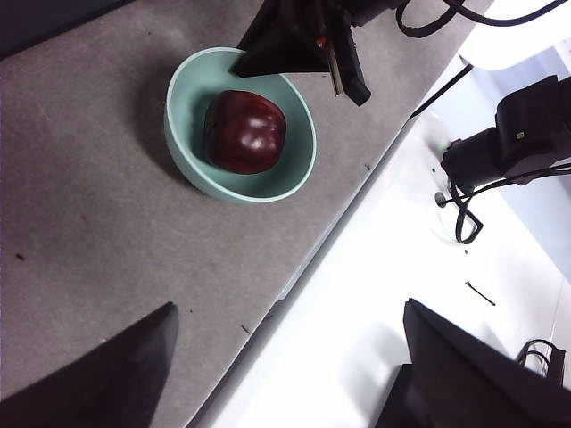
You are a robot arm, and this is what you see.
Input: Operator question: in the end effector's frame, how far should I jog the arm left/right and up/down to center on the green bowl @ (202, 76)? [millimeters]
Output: Shift 70 millimeters left and 61 millimeters up.
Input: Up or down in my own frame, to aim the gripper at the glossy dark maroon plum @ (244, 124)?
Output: Move the gripper up.
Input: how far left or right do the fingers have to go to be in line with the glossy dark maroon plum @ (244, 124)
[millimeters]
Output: Looks like 35 millimeters left.
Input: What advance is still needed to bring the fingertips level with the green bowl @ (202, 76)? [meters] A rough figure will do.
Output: It's 0.22 meters.
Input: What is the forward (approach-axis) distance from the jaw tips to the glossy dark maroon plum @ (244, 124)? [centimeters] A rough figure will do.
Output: Approx. 19 centimeters.
